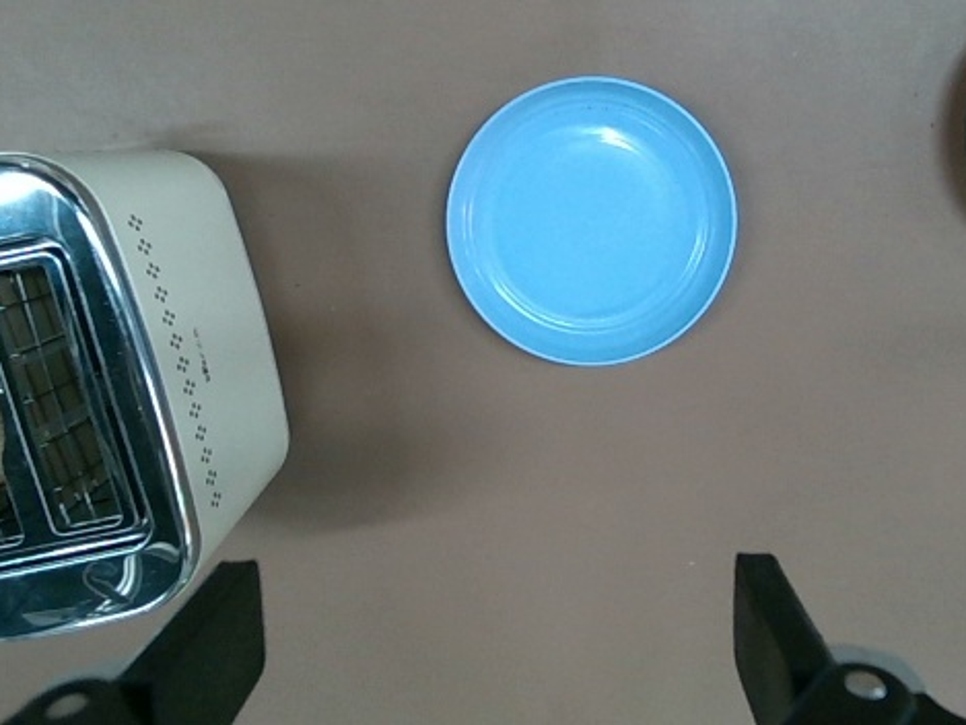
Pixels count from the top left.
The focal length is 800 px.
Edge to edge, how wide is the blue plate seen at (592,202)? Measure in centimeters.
roughly 19.9 cm

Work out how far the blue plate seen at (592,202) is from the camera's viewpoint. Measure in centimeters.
Roughly 56.1 cm.

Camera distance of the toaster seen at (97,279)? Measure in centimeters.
Roughly 38.7 cm.

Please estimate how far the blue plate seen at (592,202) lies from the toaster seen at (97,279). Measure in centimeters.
Roughly 30.8 cm.

